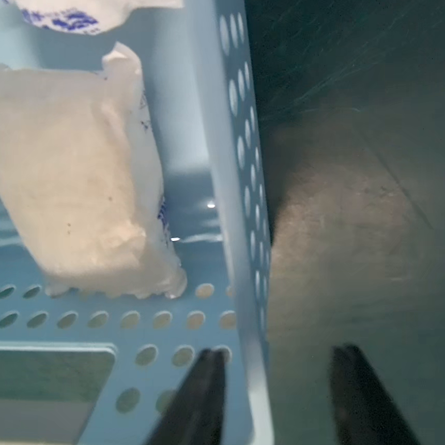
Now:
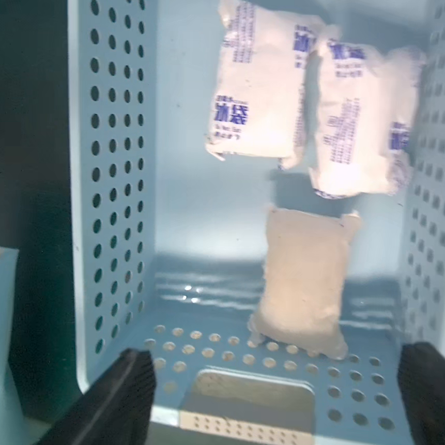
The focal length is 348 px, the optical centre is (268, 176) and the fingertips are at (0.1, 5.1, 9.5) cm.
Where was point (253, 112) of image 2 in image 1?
out of view
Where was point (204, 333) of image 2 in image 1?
out of view
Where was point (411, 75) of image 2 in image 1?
out of view
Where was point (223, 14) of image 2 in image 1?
out of view
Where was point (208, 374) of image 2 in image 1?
out of view
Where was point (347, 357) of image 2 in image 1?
[192, 290]
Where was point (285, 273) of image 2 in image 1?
[18, 184]
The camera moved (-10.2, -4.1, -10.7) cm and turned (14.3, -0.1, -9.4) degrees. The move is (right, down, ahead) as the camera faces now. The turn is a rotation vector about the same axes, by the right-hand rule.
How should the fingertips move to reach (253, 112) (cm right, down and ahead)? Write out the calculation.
In image 1: out of view, so can't triangulate
Depth by eye ≈ 23.1 cm
Right of the camera ≈ -1.0 cm
Down from the camera ≈ -3.9 cm
From the fingertips = (right, down, depth) - fingertips = (-1.0, -3.9, 23.1) - (0.1, 5.1, 9.5) = (-1.1, -9.0, 13.6) cm
Would closing now pinch that exact spot? no
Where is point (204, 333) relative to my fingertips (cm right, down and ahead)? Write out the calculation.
In image 1: out of view, so can't triangulate
Depth by eye ≈ 26.3 cm
Right of the camera ≈ -4.8 cm
Down from the camera ≈ 11.1 cm
From the fingertips = (right, down, depth) - fingertips = (-4.8, 11.1, 26.3) - (0.1, 5.1, 9.5) = (-4.9, 6.0, 16.8) cm
Would closing now pinch that exact spot? no
